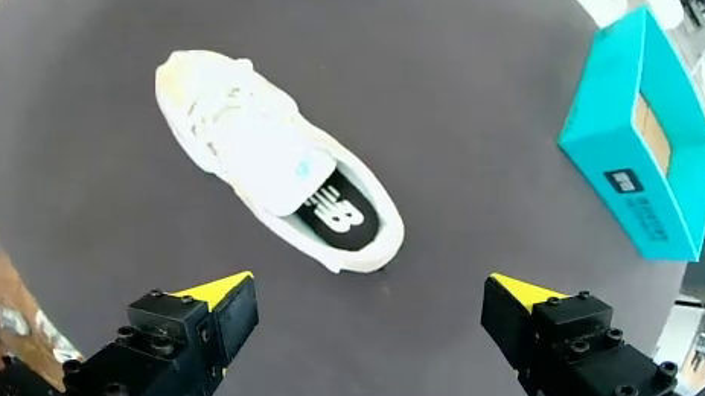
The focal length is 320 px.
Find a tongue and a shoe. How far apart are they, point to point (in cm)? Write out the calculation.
Tongue: at (270, 162), depth ≈ 23.0 cm
Shoe: at (233, 122), depth ≈ 23.9 cm
Gap in the image plane ≈ 4.7 cm
Depth gap = 23.9 - 23.0 = 0.9 cm
Straight-line distance = sqrt(gap in the image plane^2 + depth gap^2) = sqrt(4.7^2 + 0.9^2) = 4.8 cm
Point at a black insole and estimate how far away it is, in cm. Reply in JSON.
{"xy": [338, 213], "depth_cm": 29.4}
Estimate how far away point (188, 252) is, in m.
0.293
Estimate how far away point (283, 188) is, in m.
0.229
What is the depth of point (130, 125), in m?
0.290
